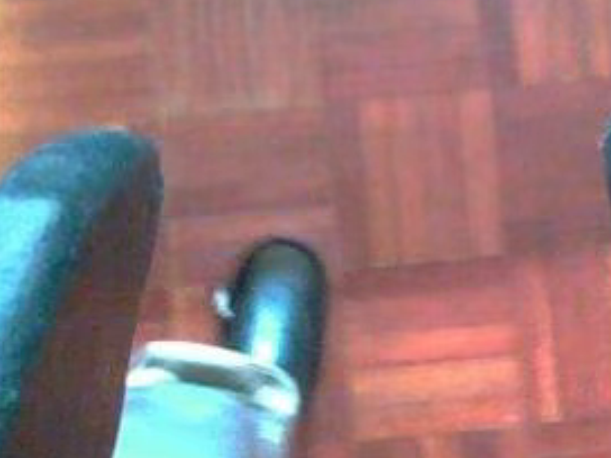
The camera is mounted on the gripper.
1. the depth at point (99,234)?
80mm
2. Find out if point (571,203) is farther than 300mm from the camera
Answer yes or no.
Yes
3. How far does point (261,41) lie from the point of view of this shot?
679mm
4. Distance of point (335,142) from camera < 1000mm? Answer yes or no.
Yes
5. Report the depth value at point (290,144).
681mm
6. Let me know the depth of point (537,301).
669mm
